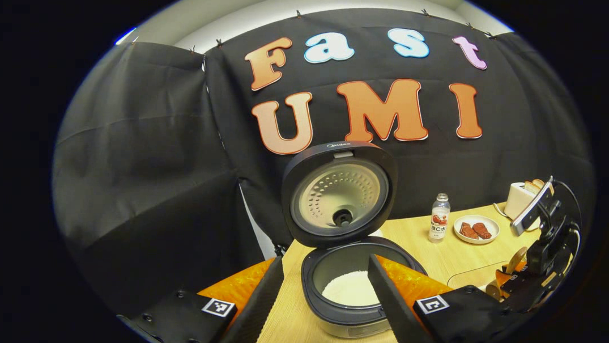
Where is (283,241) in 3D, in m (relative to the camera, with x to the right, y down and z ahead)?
(-0.147, 0.524, 1.111)

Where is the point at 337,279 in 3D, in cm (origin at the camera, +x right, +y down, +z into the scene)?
(7.8, 31.0, 37.7)

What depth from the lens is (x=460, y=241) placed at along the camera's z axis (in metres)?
0.418

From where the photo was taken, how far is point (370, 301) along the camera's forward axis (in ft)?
0.898

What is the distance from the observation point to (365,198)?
0.363 metres

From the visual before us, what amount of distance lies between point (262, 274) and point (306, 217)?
0.850ft

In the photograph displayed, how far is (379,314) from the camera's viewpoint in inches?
6.65

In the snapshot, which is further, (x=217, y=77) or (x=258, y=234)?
(x=258, y=234)

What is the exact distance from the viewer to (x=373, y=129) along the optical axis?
0.694m

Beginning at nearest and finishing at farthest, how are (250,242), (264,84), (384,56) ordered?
(384,56) → (264,84) → (250,242)

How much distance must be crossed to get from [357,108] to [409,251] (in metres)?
0.658

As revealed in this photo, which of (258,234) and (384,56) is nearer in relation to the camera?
(384,56)

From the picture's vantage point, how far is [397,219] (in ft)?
2.426

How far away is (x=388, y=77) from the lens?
600mm

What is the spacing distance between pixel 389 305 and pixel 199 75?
1308 mm

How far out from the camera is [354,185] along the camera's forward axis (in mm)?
343

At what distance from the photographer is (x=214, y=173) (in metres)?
0.863

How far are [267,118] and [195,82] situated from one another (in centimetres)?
57.1

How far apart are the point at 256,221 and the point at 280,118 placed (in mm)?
727

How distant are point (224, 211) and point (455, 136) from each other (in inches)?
46.59

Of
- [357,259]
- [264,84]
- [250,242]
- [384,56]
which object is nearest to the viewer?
[357,259]

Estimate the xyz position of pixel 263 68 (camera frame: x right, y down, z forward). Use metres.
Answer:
(-0.220, -0.598, 0.776)

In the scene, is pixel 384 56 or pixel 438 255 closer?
pixel 438 255
